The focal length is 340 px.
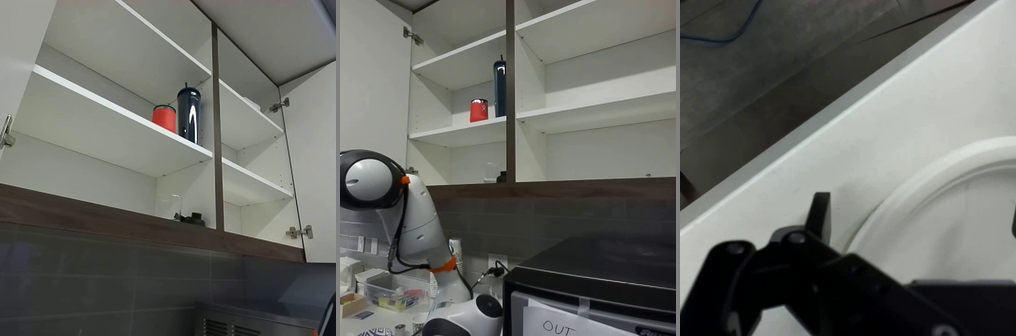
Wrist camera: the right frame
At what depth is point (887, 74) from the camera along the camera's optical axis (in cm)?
18.0

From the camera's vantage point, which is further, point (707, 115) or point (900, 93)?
point (707, 115)

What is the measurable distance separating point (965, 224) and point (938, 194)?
1.38 inches

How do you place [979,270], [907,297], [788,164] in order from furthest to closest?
[979,270] → [788,164] → [907,297]

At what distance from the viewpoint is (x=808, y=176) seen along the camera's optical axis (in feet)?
0.56

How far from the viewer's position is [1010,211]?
21.8cm

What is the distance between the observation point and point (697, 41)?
838 millimetres

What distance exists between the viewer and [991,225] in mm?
215

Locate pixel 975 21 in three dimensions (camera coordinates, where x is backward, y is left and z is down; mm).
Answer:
(-182, -68, -79)

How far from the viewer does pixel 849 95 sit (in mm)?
182

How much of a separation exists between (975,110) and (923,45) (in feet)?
0.15

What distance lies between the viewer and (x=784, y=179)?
0.17 meters

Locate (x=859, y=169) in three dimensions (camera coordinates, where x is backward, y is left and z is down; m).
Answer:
(-0.180, -0.006, 0.001)

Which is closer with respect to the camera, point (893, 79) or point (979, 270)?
point (893, 79)

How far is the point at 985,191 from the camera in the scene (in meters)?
0.21

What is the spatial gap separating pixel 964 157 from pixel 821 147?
76 mm

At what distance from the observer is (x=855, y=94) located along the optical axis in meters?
0.18

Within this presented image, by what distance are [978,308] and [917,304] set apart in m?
0.02

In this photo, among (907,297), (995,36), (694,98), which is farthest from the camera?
(694,98)

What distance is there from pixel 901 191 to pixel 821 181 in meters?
0.04

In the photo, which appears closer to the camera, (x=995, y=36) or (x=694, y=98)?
(x=995, y=36)

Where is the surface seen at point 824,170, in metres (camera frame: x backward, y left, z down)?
(-0.173, 0.012, 0.001)

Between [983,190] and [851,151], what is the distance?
0.291 feet
